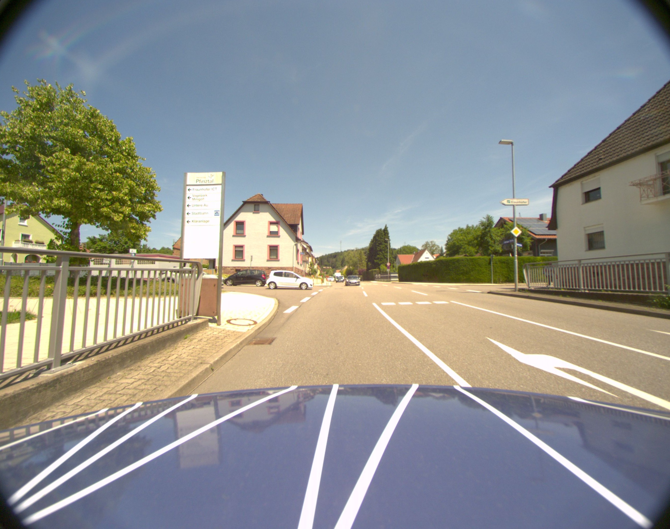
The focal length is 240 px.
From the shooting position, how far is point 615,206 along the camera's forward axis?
1260 centimetres

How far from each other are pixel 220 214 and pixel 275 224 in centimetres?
2262

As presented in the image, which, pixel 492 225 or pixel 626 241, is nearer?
pixel 626 241

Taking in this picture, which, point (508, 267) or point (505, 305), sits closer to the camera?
point (505, 305)

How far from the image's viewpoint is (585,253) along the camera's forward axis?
14.1m

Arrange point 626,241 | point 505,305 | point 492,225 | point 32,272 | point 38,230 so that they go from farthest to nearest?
1. point 38,230
2. point 492,225
3. point 626,241
4. point 505,305
5. point 32,272

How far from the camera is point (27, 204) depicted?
874cm

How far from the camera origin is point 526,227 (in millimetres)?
26738

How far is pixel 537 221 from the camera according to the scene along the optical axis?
106 feet

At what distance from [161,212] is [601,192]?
23.8 m

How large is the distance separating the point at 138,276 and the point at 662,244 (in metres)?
40.8

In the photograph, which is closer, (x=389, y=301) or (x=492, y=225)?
(x=389, y=301)

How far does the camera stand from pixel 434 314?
8434 mm

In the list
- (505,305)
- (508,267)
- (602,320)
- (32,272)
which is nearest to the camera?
(32,272)

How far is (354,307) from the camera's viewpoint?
34.1ft

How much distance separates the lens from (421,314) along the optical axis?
8.34 meters

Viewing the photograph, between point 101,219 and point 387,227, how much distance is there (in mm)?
57911

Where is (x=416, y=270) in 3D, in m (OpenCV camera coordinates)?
(10.68, 0.40, 31.33)

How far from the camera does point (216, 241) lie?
5.58 meters

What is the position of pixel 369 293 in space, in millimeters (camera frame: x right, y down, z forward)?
(2325, 1824, 16563)

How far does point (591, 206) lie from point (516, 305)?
9.84 meters

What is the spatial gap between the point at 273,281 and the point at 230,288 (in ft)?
12.5

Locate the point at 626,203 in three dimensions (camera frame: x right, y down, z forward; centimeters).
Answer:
(1500, -330, 1216)
